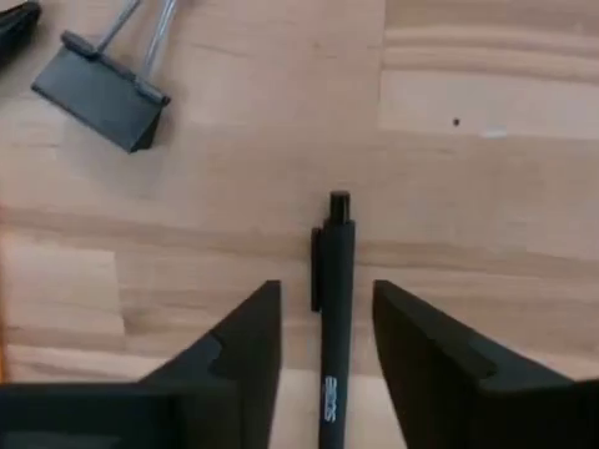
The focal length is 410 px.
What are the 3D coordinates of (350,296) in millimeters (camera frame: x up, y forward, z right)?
(-24, 134, 17)

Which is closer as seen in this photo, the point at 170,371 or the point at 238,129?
the point at 170,371

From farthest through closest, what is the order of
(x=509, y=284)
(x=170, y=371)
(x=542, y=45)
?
(x=509, y=284), (x=542, y=45), (x=170, y=371)

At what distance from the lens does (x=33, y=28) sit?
0.12 metres

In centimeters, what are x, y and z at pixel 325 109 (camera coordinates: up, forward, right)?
(3.4, 11.9, 0.7)

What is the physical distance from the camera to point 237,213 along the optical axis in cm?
13.2

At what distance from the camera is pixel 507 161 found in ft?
0.40

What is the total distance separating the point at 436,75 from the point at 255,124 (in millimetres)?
54

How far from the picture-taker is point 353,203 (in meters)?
0.13

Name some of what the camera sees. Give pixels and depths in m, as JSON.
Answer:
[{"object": "pen", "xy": [335, 317], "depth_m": 0.135}]

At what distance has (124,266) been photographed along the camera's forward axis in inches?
5.55

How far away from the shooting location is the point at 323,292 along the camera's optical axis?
0.13 m

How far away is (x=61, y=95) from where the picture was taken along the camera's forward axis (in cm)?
11.2

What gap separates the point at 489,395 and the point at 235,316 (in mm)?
47

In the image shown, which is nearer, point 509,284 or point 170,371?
point 170,371

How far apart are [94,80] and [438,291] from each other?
0.404 ft

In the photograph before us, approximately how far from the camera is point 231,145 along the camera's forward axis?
12.5 centimetres

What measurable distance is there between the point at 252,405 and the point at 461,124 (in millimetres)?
96
